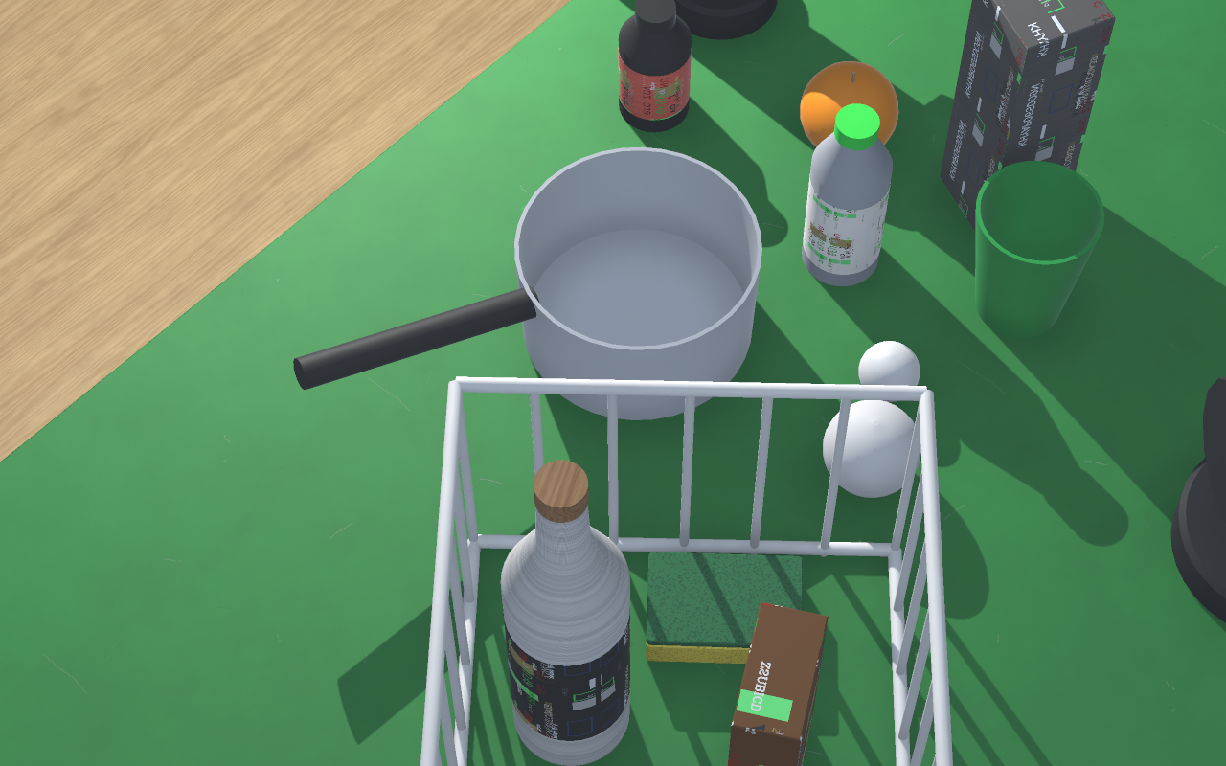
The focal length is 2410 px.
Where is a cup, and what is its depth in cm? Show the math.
Position in the image: (1033, 229)
Edge pixels: (1039, 161), (1039, 334)
Size in pixels = 334 − 161 = 173 px
Real size ≈ 12.6 cm
Distance = focal length × real size / size in pixels = 2410 × 12.6 / 173 = 175.5 cm
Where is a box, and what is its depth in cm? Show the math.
Position in the image: (1023, 89)
Edge pixels: (954, 100), (1087, 125)
Size in pixels = √((1087 − 954)² + (125 − 100)²) = 135 px
Real size ≈ 9.5 cm
Distance = focal length × real size / size in pixels = 2410 × 9.5 / 135 = 169.6 cm
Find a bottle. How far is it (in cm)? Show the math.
Position in the image: (654, 67)
Edge pixels: (619, 66), (690, 66)
Size in pixels = 690 − 619 = 71 px
Real size ≈ 5.2 cm
Distance = focal length × real size / size in pixels = 2410 × 5.2 / 71 = 176.5 cm
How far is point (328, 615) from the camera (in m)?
1.607
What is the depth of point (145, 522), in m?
1.646
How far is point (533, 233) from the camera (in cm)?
169.6
